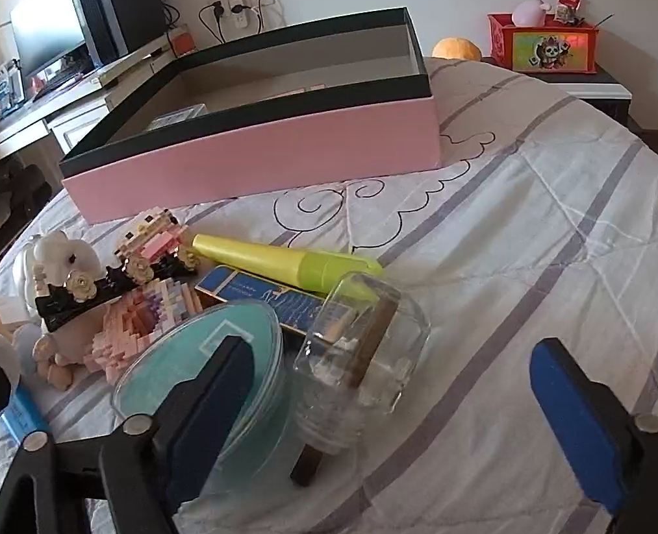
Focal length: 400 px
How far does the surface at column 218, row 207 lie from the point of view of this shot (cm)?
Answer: Its depth is about 25.3 centimeters.
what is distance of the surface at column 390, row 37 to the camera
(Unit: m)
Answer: Roughly 0.371 meters from the viewpoint.
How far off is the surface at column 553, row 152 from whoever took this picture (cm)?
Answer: I'd estimate 20.6 centimeters.
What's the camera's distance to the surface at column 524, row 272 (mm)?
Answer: Maybe 154 millimeters.
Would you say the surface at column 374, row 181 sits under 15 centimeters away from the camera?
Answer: nope
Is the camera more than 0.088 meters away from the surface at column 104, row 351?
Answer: yep
